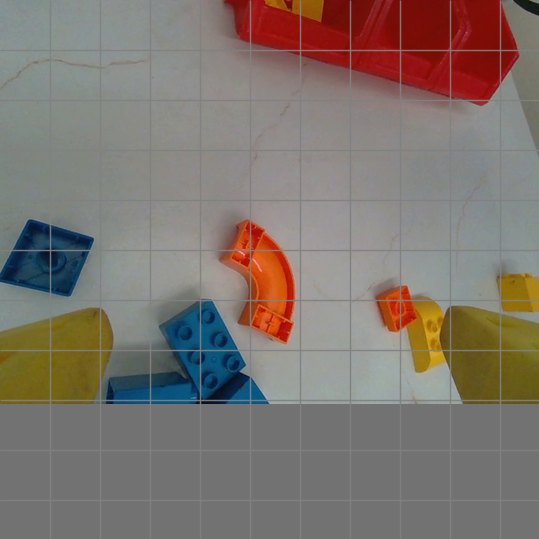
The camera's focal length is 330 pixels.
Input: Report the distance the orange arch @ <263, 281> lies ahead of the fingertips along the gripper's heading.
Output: 11.9 centimetres
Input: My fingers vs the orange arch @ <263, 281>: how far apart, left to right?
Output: 0.7 centimetres left
